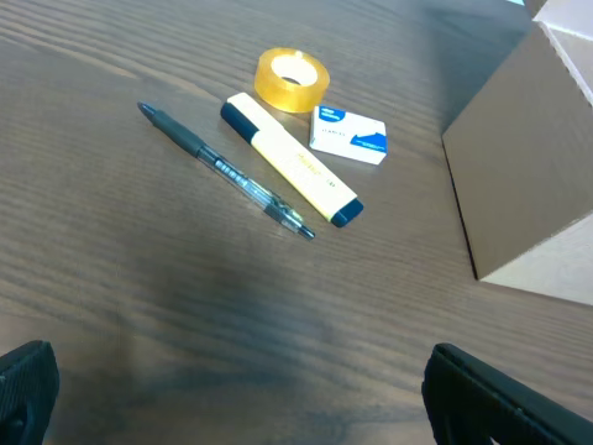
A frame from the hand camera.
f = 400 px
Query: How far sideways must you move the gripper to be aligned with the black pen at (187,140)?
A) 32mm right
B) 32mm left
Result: B)
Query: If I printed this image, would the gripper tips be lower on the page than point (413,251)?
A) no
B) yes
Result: B)
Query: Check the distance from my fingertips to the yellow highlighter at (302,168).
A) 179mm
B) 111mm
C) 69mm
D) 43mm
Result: A)
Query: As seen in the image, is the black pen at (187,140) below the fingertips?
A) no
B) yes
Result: A)
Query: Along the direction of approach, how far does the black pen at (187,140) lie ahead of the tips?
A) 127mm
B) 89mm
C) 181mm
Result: C)
